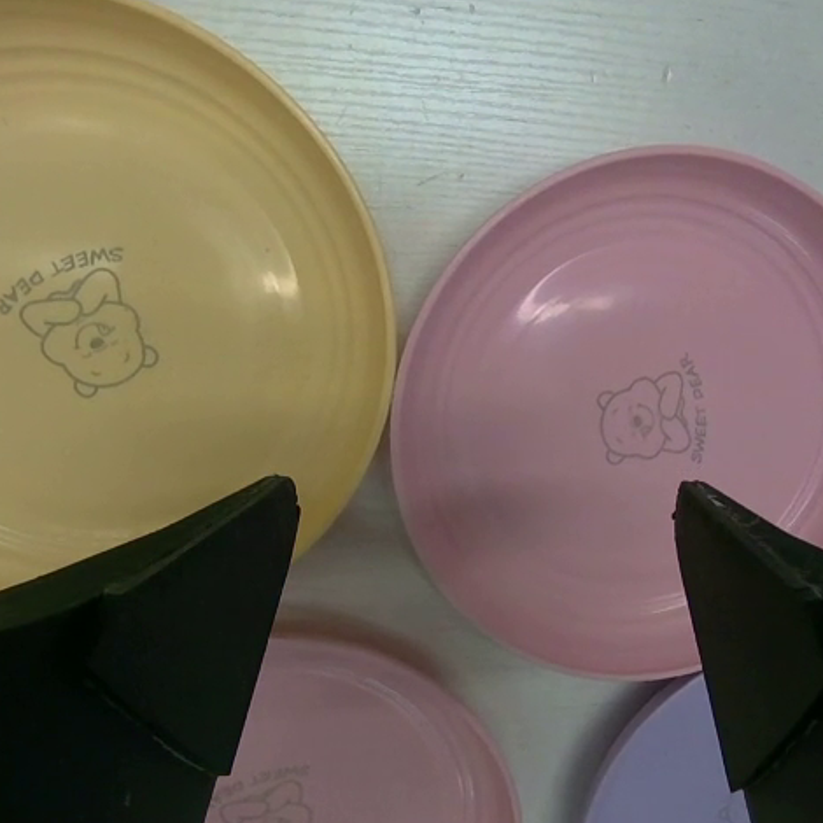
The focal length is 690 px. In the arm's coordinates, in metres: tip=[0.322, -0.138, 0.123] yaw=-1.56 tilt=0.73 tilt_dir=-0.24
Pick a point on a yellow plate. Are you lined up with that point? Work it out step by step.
Yellow plate: pixel (179, 323)
Where the gripper would land, going straight down: (433, 414)
Offset right in the image ≈ -0.084 m
Offset up in the image ≈ 0.032 m
Image right, in the arm's axes = (cos(yaw), sin(yaw)) = (cos(-1.56), sin(-1.56)) = (0.011, -1.000)
Image up, in the arm's axes = (-sin(yaw), cos(yaw)) = (1.000, 0.011)
Move = offset right × image right + offset up × image up = -0.084 × (0.011, -1.000) + 0.032 × (1.000, 0.011) = (0.031, 0.084) m
New position = tip + move = (0.322, -0.138) + (0.031, 0.084) = (0.353, -0.054) m
Distance to move = √(0.031² + 0.084²) = 0.090 m
Lined up (within 0.02 m)? 0.090 ≥ 0.02, so no
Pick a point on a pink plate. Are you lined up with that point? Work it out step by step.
Pink plate: pixel (666, 319)
Where the gripper would land, going straight down: (433, 414)
Offset right in the image ≈ 0.090 m
Offset up in the image ≈ 0.032 m
Image right, in the arm's axes = (cos(yaw), sin(yaw)) = (cos(-1.56), sin(-1.56)) = (0.011, -1.000)
Image up, in the arm's axes = (-sin(yaw), cos(yaw)) = (1.000, 0.011)
Move = offset right × image right + offset up × image up = 0.090 × (0.011, -1.000) + 0.032 × (1.000, 0.011) = (0.033, -0.090) m
New position = tip + move = (0.322, -0.138) + (0.033, -0.090) = (0.355, -0.228) m
Distance to move = √(0.033² + (-0.090)²) = 0.096 m
Lined up (within 0.02 m)? 0.096 ≥ 0.02, so no
